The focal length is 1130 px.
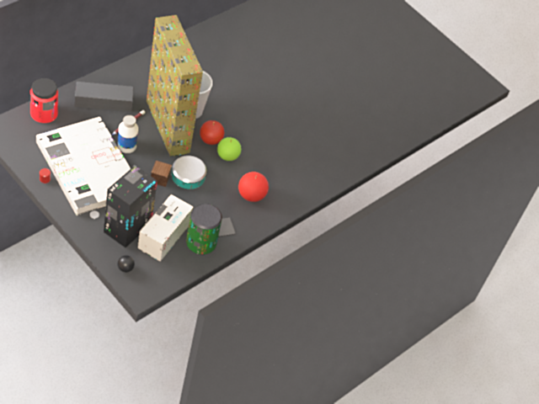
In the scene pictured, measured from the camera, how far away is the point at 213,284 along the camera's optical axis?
12.020ft

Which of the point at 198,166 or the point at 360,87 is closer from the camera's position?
the point at 198,166

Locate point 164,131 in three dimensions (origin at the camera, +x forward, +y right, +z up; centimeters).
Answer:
(285.5, -26.6, 17.8)

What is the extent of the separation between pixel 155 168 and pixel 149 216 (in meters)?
0.151

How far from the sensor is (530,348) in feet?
12.166

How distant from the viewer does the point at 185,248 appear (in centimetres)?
268.9

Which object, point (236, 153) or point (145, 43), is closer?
point (236, 153)

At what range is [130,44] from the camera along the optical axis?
3.298 meters

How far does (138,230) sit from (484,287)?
1.581 m

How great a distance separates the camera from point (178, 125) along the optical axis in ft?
9.078

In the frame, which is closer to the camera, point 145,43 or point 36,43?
point 36,43

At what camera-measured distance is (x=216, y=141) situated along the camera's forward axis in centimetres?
287.6

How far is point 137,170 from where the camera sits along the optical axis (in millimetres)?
2595

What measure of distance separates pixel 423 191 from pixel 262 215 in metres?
0.413

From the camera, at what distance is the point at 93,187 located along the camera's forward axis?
8.943 ft

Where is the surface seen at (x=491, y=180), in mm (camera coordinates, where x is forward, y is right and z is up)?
(2941, 579, 56)

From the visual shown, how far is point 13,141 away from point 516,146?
4.173 feet
